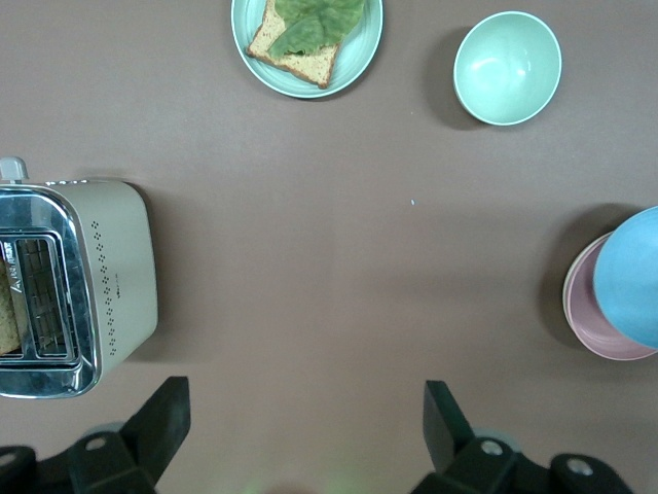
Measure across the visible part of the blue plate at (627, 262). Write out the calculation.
Real size ~ 16.2 cm
Opposite edges: (625, 221), (625, 334)
Size in the image = 334 - 221 = 113 px
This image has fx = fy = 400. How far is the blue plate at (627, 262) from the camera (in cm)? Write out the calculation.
Distance from the camera = focal length * real size / size in the image = 400 * 16.2 / 113 = 57.3 cm
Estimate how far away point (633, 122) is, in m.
0.556
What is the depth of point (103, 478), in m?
0.091
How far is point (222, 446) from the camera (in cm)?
67.2
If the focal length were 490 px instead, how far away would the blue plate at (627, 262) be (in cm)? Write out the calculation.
Distance from the camera = focal length * real size / size in the image = 490 * 16.2 / 113 = 70.2 cm
